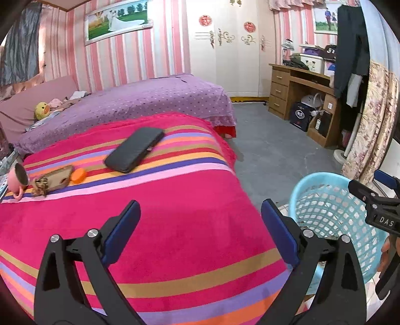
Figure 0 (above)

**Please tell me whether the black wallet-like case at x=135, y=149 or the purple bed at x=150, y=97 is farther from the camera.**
purple bed

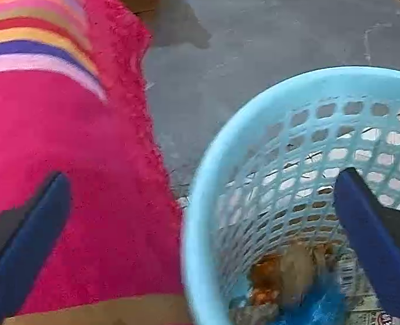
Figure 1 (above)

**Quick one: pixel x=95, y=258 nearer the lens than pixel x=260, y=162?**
yes

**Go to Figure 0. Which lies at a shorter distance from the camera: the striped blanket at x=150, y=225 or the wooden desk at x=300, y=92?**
striped blanket

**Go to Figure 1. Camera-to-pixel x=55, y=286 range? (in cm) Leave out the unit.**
13.7

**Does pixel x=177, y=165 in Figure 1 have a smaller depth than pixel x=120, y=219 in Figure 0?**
no

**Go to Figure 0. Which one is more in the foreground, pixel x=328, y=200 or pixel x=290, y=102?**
pixel x=328, y=200

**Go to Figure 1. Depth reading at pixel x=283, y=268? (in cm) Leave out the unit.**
35.3

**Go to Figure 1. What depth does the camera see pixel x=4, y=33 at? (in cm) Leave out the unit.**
23.4

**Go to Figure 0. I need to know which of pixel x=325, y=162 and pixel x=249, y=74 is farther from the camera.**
pixel x=249, y=74

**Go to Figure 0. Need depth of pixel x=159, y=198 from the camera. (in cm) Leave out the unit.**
21.6

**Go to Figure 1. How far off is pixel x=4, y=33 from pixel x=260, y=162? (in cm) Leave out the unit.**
21.4

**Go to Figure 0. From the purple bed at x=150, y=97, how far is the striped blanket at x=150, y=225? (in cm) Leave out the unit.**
92.6

